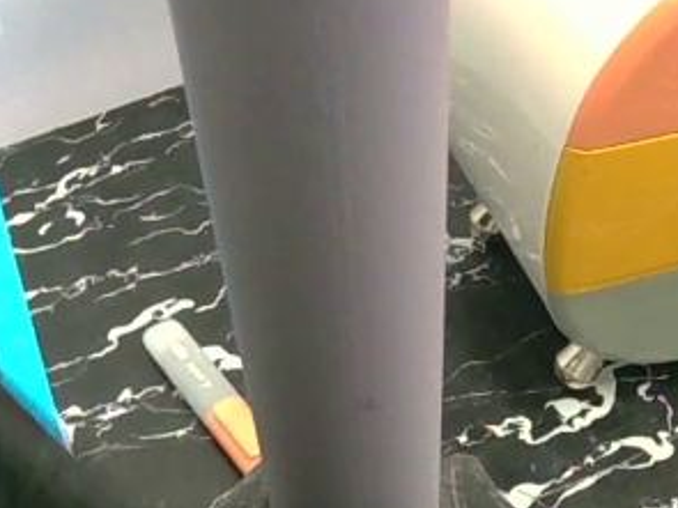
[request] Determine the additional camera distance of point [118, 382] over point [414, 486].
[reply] 451 mm
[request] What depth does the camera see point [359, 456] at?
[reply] 90 mm
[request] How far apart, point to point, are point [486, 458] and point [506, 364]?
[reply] 65 mm
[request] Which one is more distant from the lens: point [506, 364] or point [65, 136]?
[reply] point [65, 136]
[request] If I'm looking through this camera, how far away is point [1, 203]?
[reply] 666 mm
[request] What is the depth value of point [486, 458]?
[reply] 497 mm
